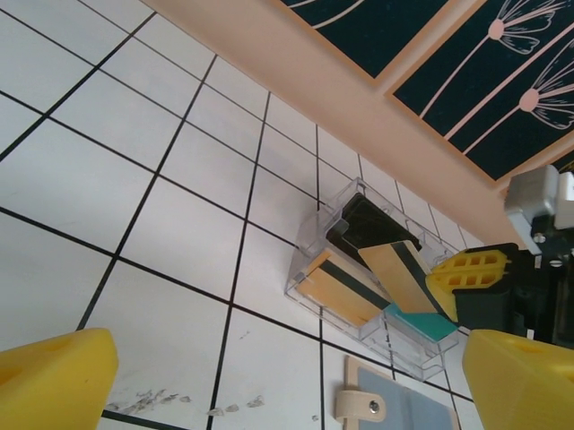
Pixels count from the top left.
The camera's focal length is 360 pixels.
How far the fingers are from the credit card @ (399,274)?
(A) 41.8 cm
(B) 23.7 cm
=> (B)
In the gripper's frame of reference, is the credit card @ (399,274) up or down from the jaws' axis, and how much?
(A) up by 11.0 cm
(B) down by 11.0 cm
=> (B)
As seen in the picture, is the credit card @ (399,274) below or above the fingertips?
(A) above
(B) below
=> (A)
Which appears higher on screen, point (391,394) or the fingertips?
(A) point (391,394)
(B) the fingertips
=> (B)
